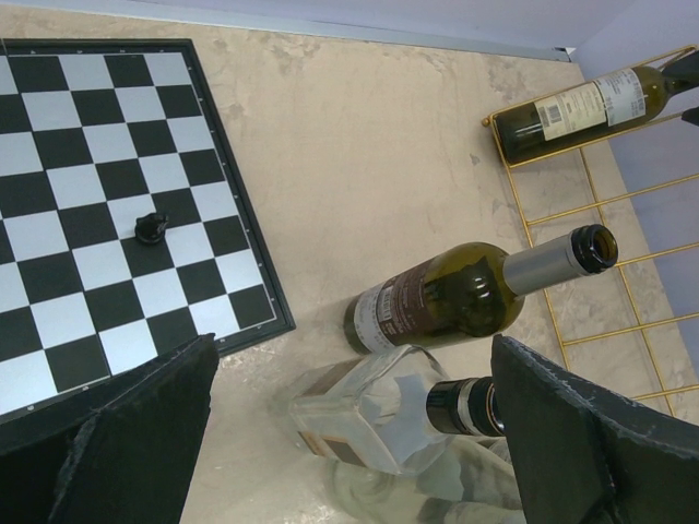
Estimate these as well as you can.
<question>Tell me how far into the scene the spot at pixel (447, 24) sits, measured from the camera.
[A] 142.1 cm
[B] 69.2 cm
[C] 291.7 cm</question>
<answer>B</answer>
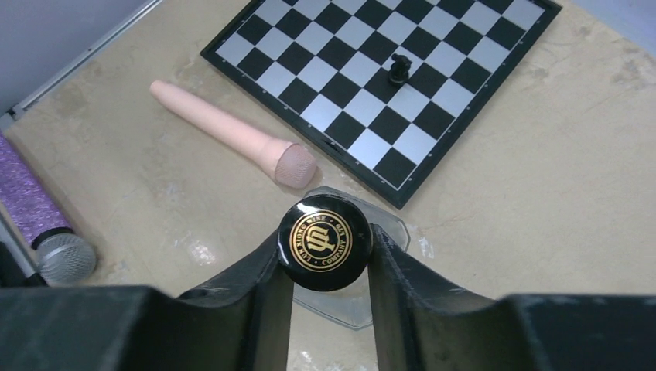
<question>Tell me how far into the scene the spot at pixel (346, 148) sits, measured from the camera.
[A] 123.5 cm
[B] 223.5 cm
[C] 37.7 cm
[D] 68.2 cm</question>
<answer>C</answer>
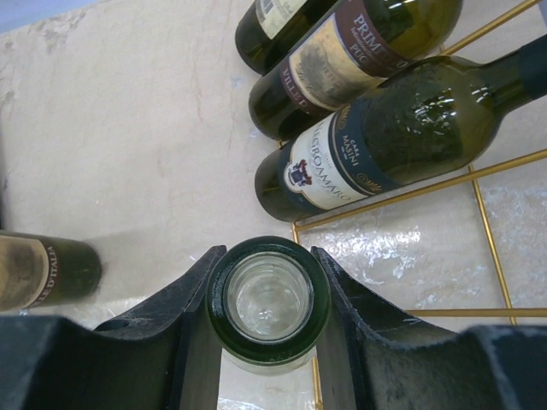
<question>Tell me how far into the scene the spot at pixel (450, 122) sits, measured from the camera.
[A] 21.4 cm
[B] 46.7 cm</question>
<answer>A</answer>
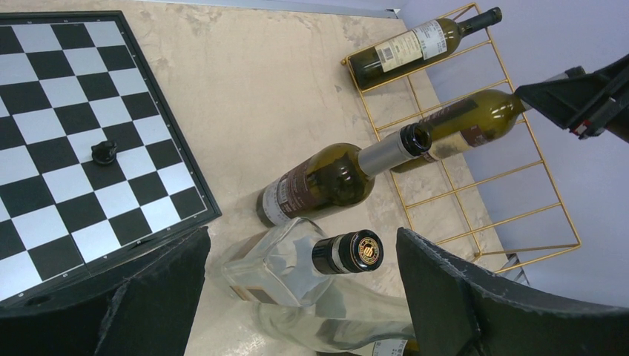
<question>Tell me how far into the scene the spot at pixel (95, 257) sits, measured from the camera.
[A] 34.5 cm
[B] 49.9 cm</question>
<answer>A</answer>
